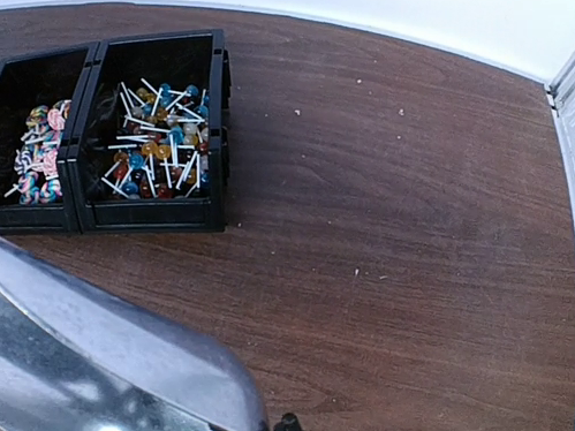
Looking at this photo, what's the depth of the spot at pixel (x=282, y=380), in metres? 0.281 metres.
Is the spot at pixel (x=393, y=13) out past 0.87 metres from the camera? No.
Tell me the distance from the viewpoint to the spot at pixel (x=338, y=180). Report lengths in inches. 14.1 inches.
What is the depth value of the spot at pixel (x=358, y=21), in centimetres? 46.4 centimetres.
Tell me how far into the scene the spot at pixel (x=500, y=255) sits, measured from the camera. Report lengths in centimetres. 33.7 centimetres.
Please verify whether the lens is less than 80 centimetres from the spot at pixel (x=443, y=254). Yes.
